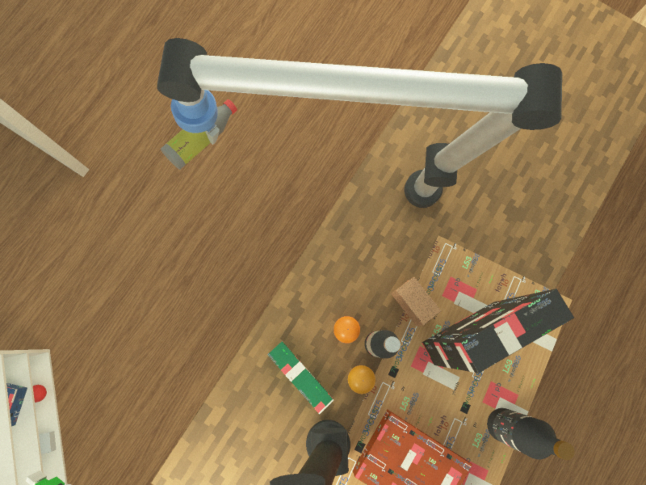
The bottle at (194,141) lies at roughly 1057 mm from the camera.
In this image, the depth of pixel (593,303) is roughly 2114 mm.
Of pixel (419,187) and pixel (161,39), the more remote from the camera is pixel (161,39).
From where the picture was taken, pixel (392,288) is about 1270 mm away.
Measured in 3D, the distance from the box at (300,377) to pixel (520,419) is 478 mm.
